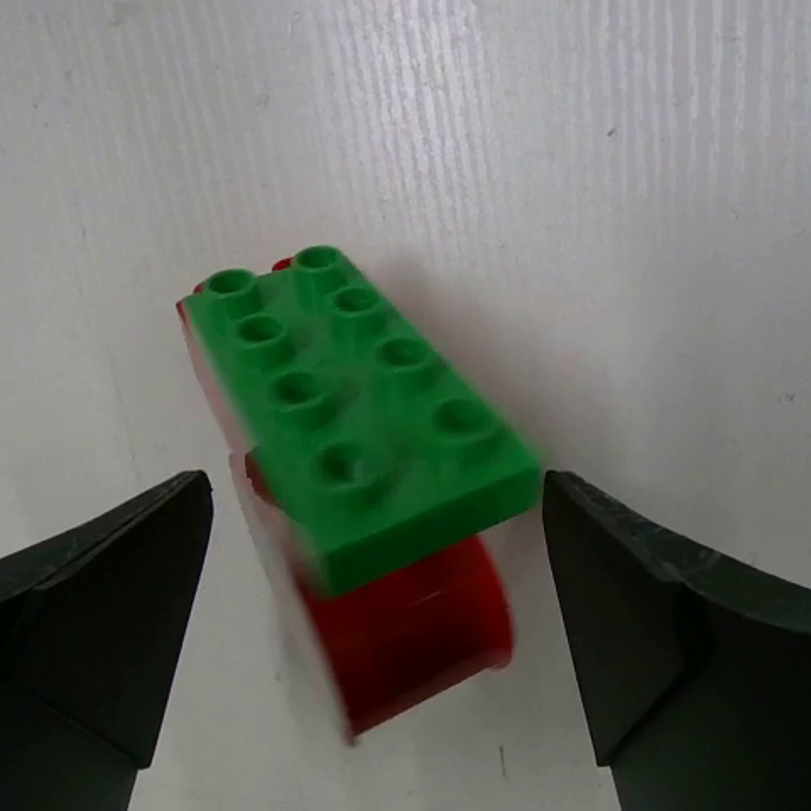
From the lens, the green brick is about 9 cm away.
